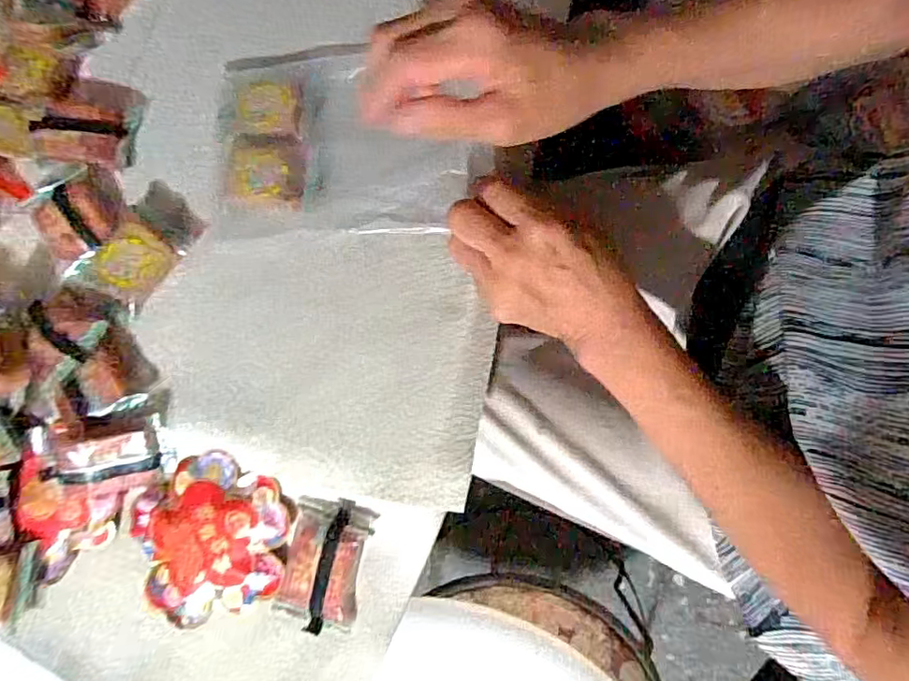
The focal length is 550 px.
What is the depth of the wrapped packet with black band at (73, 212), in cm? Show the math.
Edge pixels: (41, 239), (122, 192)
Physical size ~ 6.1 cm
Size in the image = sqrt((122 - 41)**2 + (239 - 192)**2) = 94 px
Depth = focal length * physical size / size in the image = 550 * 6.1 / 94 = 35.7 cm
